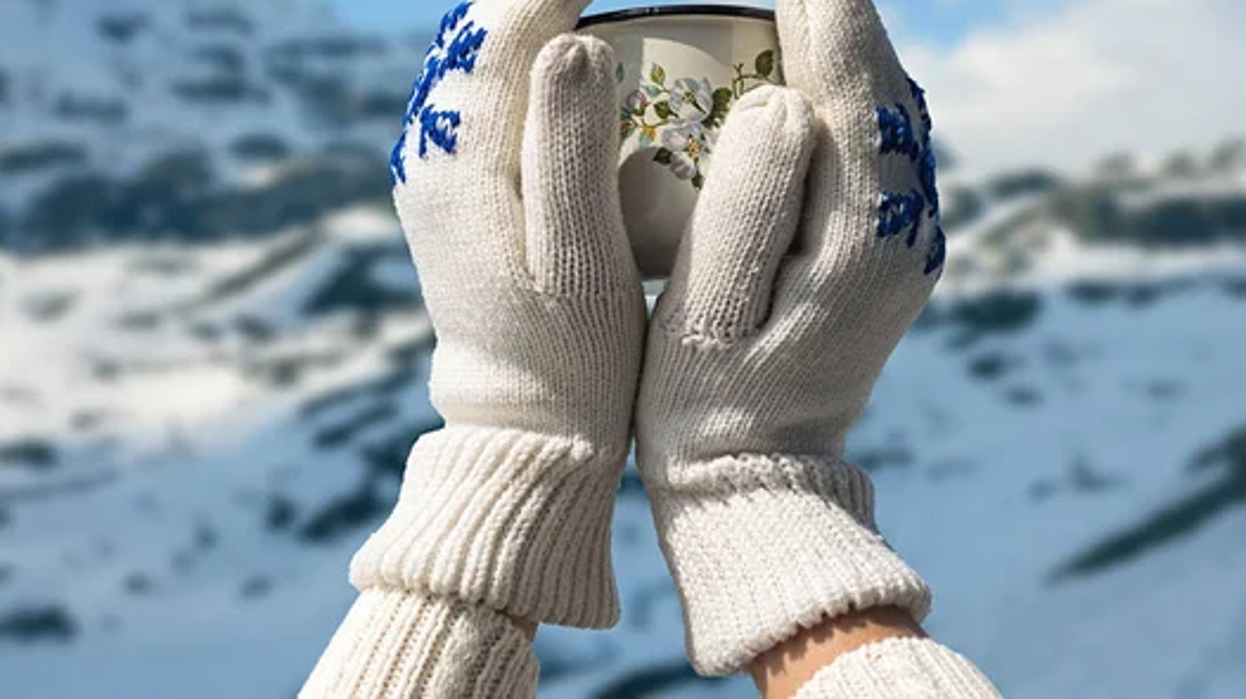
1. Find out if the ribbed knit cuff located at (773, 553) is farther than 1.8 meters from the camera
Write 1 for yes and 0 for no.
0
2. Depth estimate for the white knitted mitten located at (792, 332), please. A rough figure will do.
0.80 meters
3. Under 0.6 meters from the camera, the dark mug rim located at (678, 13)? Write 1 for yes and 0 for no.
0
